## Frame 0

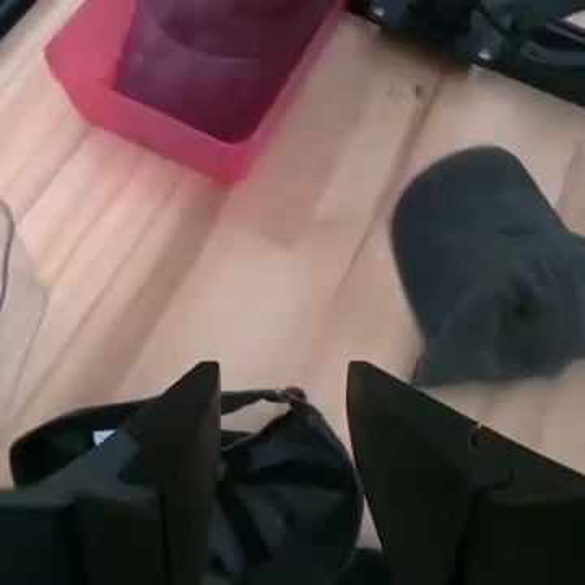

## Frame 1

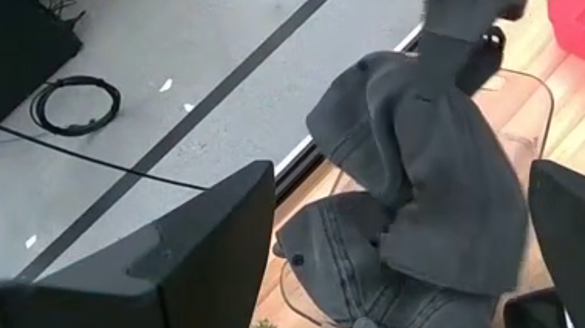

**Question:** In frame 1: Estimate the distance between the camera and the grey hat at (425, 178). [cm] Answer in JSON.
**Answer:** {"estimate_cm": 31.5}

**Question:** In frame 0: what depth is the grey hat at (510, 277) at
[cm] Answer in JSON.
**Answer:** {"estimate_cm": 35.2}

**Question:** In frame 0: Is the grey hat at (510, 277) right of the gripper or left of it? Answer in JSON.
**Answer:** {"estimate": "right"}

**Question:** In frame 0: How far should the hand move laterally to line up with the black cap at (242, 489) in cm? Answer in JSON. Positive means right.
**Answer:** {"right_cm": -0.8}

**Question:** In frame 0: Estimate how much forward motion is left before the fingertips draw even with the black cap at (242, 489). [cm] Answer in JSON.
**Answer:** {"estimate_cm": 19.4}

